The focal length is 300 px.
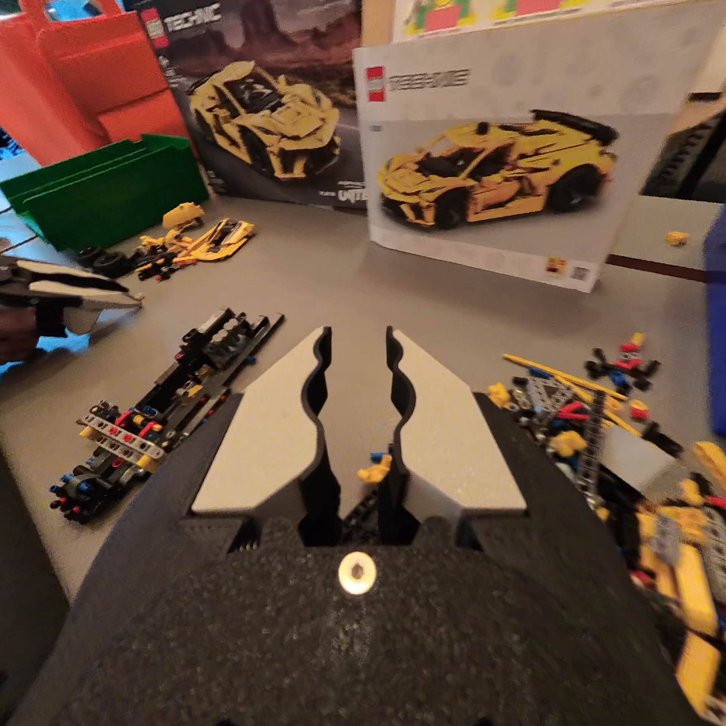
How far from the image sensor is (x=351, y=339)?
309 mm

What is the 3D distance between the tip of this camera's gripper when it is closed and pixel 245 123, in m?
0.54

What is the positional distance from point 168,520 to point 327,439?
0.595ft

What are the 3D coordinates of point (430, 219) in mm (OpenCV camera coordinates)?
(78, -166, 352)

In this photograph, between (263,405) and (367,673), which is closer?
(367,673)

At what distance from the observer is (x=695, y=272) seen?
0.30 metres

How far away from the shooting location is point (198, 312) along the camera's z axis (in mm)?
377

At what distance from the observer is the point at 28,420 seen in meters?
0.30

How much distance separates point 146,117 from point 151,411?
78.7cm

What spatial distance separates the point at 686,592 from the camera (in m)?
0.13

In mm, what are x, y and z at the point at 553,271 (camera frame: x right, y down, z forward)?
(195, -94, 312)

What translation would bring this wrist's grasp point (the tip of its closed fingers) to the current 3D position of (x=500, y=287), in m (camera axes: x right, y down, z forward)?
(0.149, -0.067, 0.176)

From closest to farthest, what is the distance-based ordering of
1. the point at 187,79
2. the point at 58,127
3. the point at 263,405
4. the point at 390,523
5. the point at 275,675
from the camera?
1. the point at 275,675
2. the point at 263,405
3. the point at 390,523
4. the point at 187,79
5. the point at 58,127

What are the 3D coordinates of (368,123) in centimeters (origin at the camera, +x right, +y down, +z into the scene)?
(0.6, -25.7, 32.6)

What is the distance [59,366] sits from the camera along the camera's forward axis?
1.134 ft

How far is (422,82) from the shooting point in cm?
27.5

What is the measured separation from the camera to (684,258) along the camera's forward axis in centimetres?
31.5

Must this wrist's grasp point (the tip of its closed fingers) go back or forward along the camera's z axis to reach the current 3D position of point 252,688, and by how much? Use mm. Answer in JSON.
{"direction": "back", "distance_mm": 114}

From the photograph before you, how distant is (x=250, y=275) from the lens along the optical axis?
0.42 meters

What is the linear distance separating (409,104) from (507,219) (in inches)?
5.75

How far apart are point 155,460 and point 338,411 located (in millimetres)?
141

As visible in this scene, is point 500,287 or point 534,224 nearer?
point 534,224

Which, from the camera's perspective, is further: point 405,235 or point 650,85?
point 405,235

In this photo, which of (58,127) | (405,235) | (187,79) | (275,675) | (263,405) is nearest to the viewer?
(275,675)

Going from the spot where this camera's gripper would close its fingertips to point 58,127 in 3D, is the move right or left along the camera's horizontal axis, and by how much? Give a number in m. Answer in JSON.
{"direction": "left", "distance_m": 0.620}

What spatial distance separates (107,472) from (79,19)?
87.6cm

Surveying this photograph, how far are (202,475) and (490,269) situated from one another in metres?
0.36
